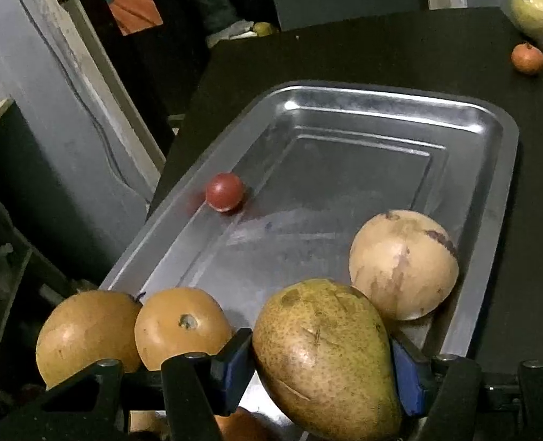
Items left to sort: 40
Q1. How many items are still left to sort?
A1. 40 items

Q2. Estimate how far from the lens the surface at (275, 280) is. [inches]
A2. About 8.7 in from the camera.

Q3. Depth check: which is nearer the camera, the tiny orange-red fruit @ (528, 58) or the surface at (333, 300)?
A3. Closer: the surface at (333, 300)

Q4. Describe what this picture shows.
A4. A gripper at the bottom of the view is around a round orange and green fruit over a grey metal tray that holds other round produce, on a dark table.

Q5. the depth at the spot @ (328, 362)? [inches]
A5. Maybe 4.3 in.

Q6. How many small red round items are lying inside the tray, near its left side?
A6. Just one

Q7. How far does the steel tray @ (392, 92) lie from the point of view of this shot? [inches]
A7. 10.8 in or so.

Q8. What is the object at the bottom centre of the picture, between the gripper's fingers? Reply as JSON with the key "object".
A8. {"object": "round orange and green fruit"}

